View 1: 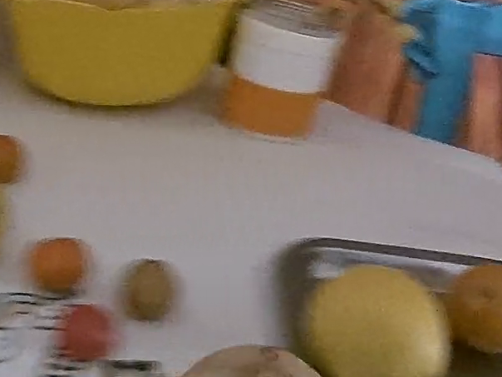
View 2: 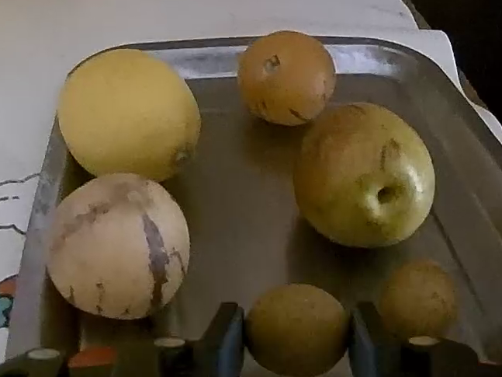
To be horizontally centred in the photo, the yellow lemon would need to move right.
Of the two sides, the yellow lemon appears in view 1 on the right.
